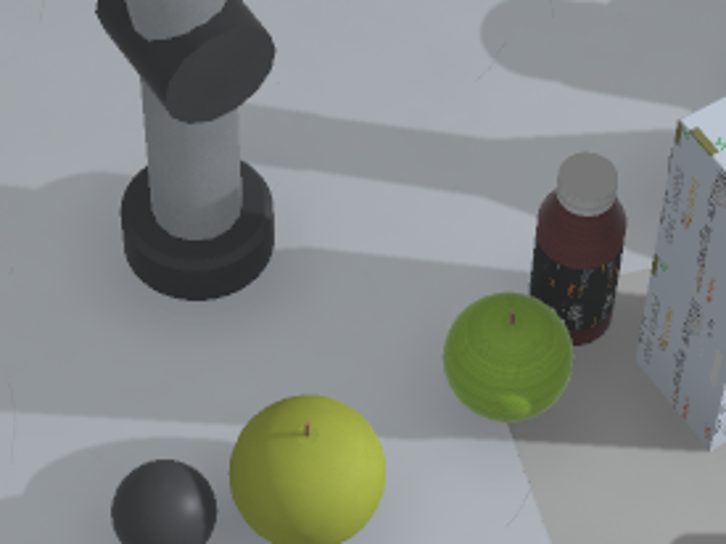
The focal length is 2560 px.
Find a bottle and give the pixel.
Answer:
(579, 246)

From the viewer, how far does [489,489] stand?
129.4 cm

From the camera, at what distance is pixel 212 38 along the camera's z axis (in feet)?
3.932

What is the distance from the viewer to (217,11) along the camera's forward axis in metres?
1.208

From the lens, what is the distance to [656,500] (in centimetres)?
129.1
